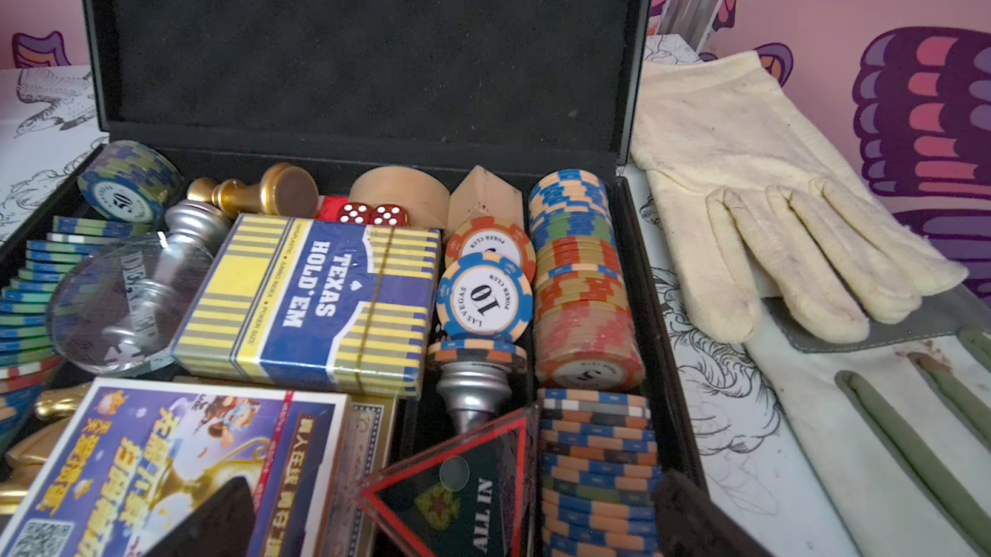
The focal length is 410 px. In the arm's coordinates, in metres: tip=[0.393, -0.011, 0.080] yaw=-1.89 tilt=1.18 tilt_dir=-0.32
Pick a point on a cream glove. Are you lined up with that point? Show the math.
Cream glove: pixel (752, 181)
Spot straight below the gripper: (455, 532)
Error right in the image: about 0.170 m
Error up in the image: about 0.167 m
Image right, in the arm's axes = (cos(yaw), sin(yaw)) = (cos(-1.89), sin(-1.89)) = (-0.314, -0.949)
Image up, in the arm's axes = (-sin(yaw), cos(yaw)) = (0.949, -0.314)
Move = error right * image right + error up * image up = 0.170 * (-0.314, -0.949) + 0.167 * (0.949, -0.314) = (0.105, -0.214) m
Target = tip + move = (0.393, -0.011) + (0.105, -0.214) = (0.498, -0.225) m
Length of the move = sqrt(0.105^2 + (-0.214)^2) = 0.238 m
Lined up (within 0.02 m)? 0.238 >= 0.02, so no
